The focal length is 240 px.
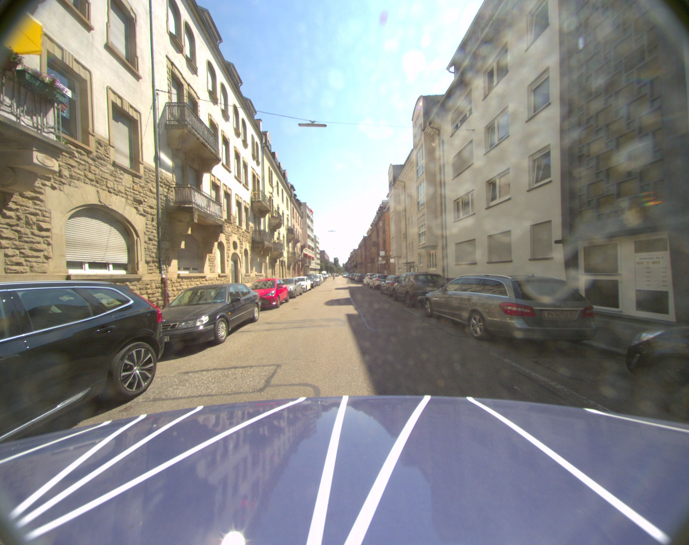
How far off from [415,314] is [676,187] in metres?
7.21

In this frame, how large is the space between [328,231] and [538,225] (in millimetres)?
33532

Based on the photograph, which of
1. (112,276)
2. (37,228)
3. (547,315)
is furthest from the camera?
(112,276)

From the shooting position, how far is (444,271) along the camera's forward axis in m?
17.4

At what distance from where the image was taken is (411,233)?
25.5 m

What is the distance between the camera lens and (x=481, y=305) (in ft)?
17.2

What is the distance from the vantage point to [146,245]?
9051mm

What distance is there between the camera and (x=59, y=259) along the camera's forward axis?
244 inches

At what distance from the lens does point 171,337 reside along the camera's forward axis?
4.91 metres

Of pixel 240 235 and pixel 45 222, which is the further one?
pixel 240 235

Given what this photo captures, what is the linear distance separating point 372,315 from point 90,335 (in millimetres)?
7809

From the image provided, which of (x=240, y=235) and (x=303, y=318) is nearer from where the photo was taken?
(x=303, y=318)

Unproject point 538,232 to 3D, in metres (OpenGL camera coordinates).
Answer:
(7.57, 1.69, -9.52)

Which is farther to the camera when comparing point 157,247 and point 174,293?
point 174,293

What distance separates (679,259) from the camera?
546 cm

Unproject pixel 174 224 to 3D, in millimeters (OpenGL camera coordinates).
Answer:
(-7300, 2163, -10301)

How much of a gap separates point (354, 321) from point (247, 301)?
358 centimetres

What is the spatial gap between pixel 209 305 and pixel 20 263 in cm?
387

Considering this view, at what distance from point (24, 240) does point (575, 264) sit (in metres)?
14.9

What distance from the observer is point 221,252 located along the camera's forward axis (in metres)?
15.5

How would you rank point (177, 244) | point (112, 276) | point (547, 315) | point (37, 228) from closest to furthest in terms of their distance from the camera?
point (547, 315), point (37, 228), point (112, 276), point (177, 244)

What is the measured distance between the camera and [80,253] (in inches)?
271

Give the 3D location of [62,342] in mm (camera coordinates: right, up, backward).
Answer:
(-3056, -727, -2614)
